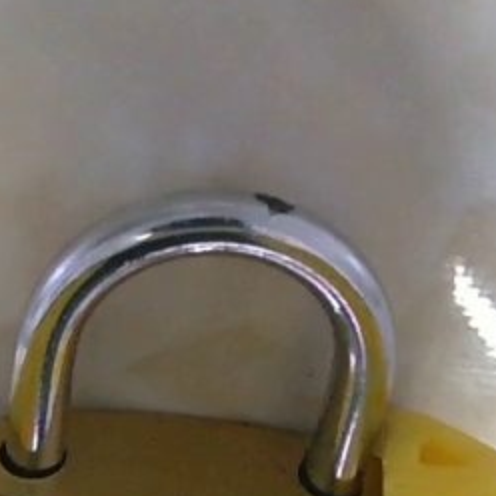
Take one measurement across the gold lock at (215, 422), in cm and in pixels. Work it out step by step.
True size ≈ 3.8 cm
Edge pixels: (9, 422), (383, 422)
Size in the image = 383 - 9 = 374 px
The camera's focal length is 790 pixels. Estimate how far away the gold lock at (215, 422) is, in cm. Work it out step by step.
Distance from the camera = focal length * true size / size in the image = 790 * 3.8 / 374 = 8.0 cm
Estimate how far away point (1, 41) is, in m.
0.073
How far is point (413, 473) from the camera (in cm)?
7.8
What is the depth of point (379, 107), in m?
0.076
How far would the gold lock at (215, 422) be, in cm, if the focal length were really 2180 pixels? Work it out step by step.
Distance from the camera = focal length * true size / size in the image = 2180 * 3.8 / 374 = 22.1 cm
